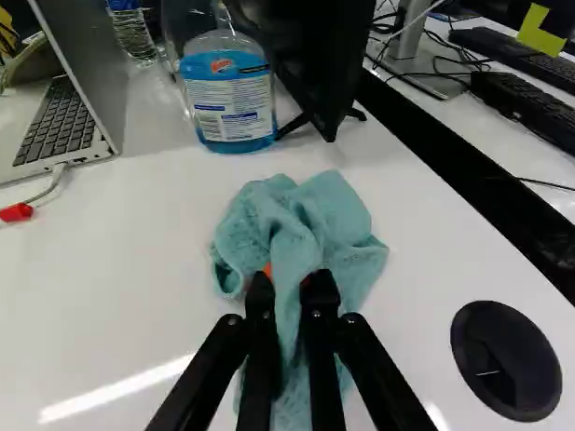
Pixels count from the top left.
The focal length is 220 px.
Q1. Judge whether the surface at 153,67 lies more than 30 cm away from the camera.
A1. yep

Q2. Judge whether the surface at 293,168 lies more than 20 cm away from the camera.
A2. yep

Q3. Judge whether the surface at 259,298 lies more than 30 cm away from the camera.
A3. nope

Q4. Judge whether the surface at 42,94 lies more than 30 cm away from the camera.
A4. yep

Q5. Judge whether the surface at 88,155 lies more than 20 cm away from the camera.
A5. yep

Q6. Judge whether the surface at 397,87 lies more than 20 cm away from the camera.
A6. yep

